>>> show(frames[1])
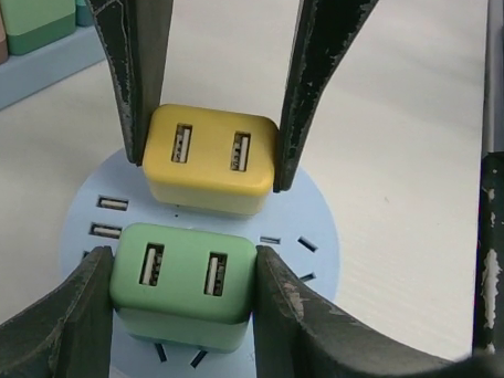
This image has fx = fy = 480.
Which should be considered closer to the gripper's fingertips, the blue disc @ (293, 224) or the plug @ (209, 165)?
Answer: the plug
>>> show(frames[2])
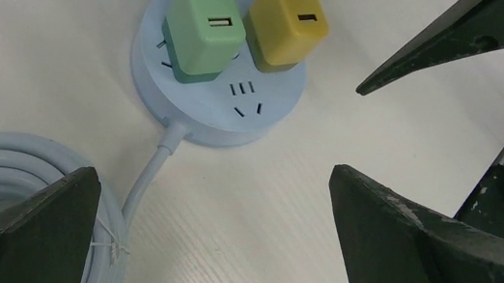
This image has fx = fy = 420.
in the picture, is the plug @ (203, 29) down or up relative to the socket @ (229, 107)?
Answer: up
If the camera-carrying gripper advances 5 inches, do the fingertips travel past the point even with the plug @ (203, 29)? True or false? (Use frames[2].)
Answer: true
